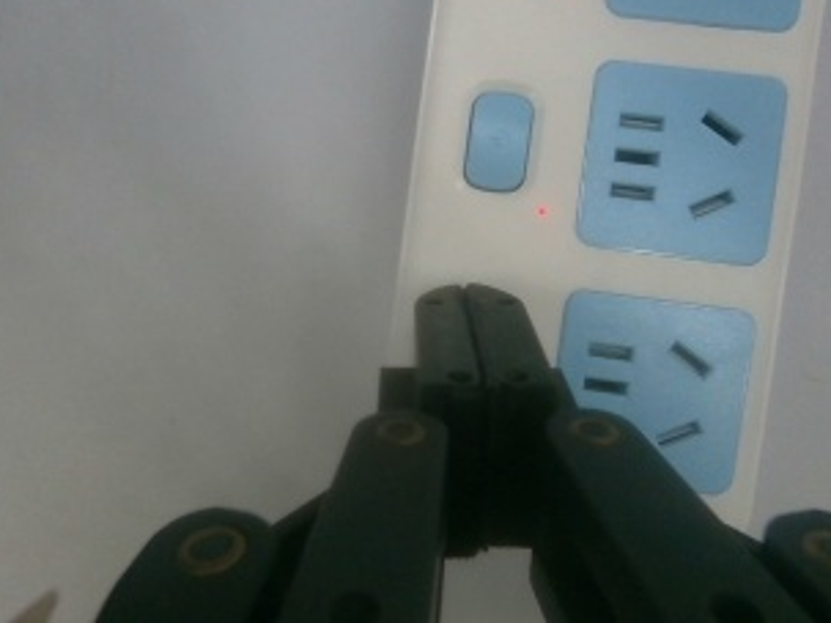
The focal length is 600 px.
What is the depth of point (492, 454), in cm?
7.7
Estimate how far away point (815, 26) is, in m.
0.108
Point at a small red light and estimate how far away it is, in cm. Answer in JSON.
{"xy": [541, 212], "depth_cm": 11.1}
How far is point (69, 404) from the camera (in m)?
0.148
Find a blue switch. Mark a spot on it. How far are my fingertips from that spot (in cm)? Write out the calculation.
Where the fingertips would meet: pixel (457, 328), depth ≈ 11.2 cm
Blue switch: pixel (500, 141), depth ≈ 11.2 cm
Forward = object depth − fingertip depth = 11.2 − 11.2 = 0.0 cm
Right of the fingertips ≈ 0.8 cm
Down from the fingertips ≈ -3.5 cm
Straight-line distance = √(forward² + right² + down²) = √(0.0² + 0.8² + (-3.5)²) = 3.6 cm
